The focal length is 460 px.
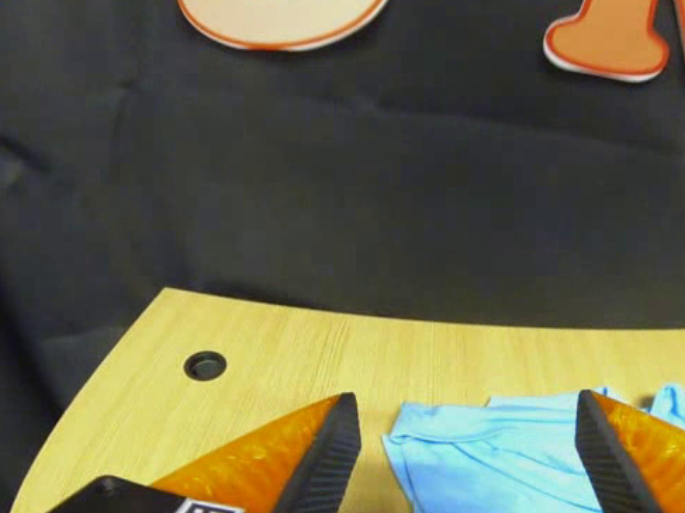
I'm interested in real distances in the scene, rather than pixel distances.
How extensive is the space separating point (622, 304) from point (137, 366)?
25.52 inches

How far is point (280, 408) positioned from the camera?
1.566ft

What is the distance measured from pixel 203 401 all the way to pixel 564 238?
18.63 inches

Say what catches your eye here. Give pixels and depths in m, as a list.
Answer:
- table (244, 388): 0.506 m
- worktop (356, 374): 0.523 m

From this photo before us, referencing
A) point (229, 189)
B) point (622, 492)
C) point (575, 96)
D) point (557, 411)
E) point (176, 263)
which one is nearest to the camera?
point (622, 492)

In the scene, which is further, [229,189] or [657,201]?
[229,189]

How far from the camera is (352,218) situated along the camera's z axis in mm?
529

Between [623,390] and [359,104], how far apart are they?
48.3 cm

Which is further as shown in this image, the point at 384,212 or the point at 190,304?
the point at 190,304

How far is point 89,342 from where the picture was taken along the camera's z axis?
0.63 metres

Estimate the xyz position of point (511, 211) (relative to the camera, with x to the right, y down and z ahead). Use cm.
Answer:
(18.5, -5.6, 46.9)

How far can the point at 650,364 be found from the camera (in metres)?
0.47

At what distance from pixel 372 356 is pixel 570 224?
0.990 feet

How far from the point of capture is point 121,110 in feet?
1.61

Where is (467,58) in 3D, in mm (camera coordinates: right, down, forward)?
(109, -213, 375)

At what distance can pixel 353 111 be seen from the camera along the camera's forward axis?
0.44 m

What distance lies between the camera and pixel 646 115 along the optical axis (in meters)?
0.34

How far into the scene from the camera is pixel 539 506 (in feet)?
1.07
